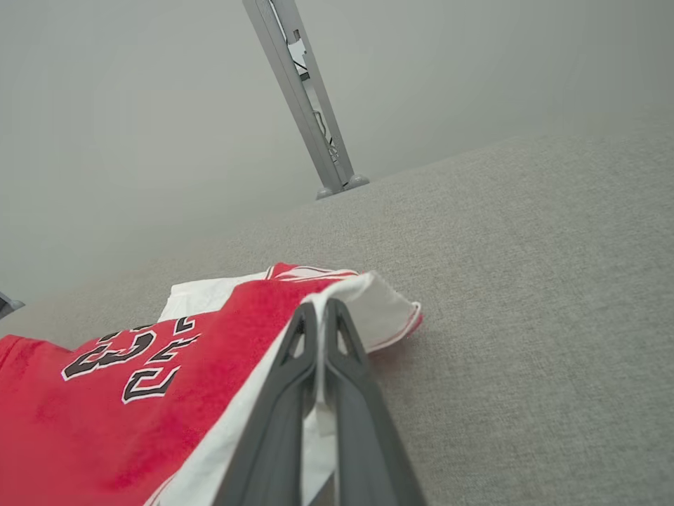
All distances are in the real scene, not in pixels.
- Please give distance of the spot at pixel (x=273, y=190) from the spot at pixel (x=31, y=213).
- 562 millimetres.
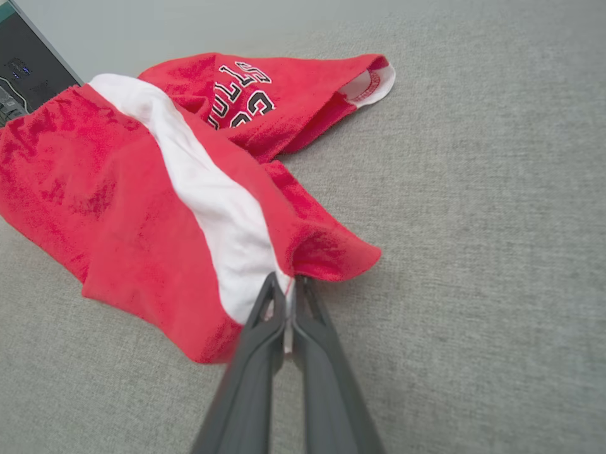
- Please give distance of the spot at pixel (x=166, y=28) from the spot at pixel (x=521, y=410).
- 848 millimetres.
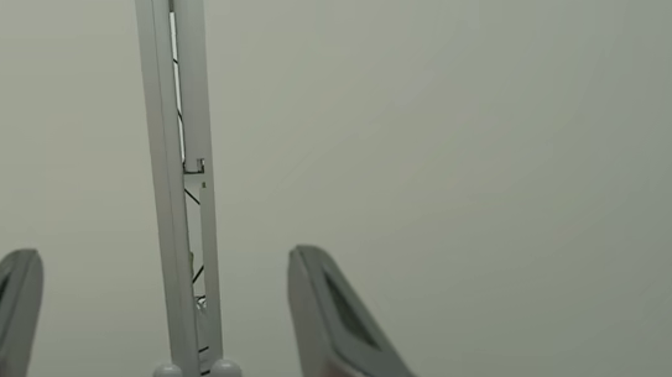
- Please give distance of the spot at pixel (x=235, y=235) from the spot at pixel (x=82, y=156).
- 205 millimetres.
